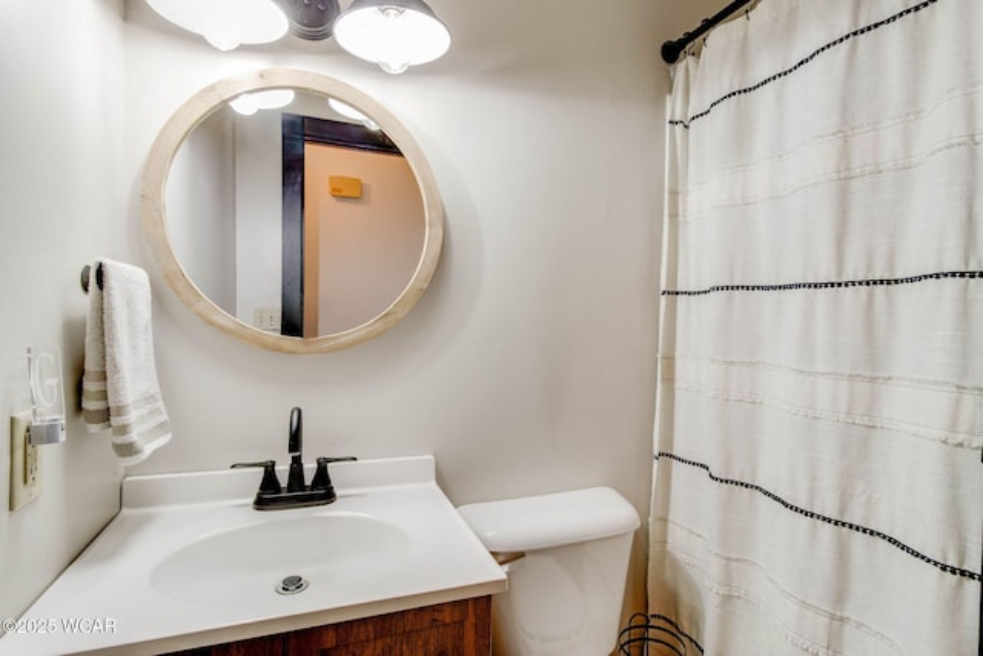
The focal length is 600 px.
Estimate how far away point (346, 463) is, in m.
1.243
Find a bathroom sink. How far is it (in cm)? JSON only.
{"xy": [280, 558], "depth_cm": 109.4}
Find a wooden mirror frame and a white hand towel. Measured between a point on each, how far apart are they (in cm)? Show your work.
Wooden mirror frame: pixel (183, 278), depth ≈ 113.7 cm
White hand towel: pixel (123, 363), depth ≈ 95.8 cm
Gap in the image plane ≈ 14.9 cm
Depth gap = 113.7 - 95.8 = 17.9 cm
Total distance = √(gap in the image plane² + depth gap²) = √(14.9² + 17.9²) = 23.3 cm
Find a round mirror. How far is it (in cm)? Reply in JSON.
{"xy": [292, 211], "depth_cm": 120.6}
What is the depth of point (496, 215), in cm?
136.2
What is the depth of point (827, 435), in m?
1.098
